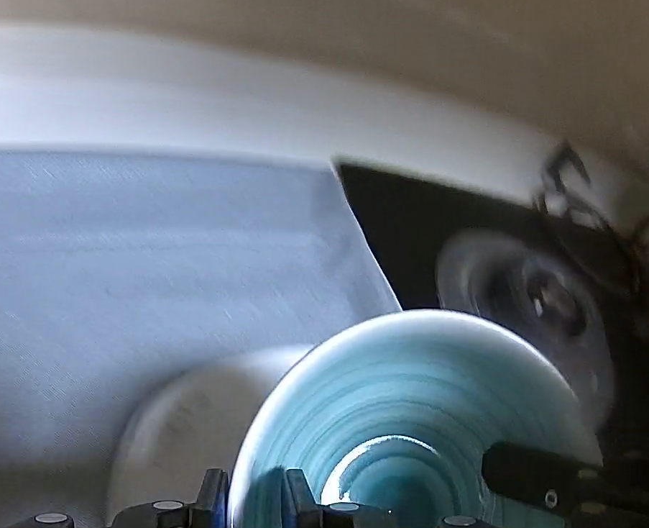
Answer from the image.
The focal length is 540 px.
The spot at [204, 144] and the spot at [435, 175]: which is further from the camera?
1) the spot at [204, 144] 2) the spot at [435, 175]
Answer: 2)
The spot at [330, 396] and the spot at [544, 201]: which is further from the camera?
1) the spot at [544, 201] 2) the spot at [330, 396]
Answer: 1)
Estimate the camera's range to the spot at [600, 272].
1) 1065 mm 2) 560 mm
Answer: 2)
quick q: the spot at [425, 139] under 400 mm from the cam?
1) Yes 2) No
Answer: 2)
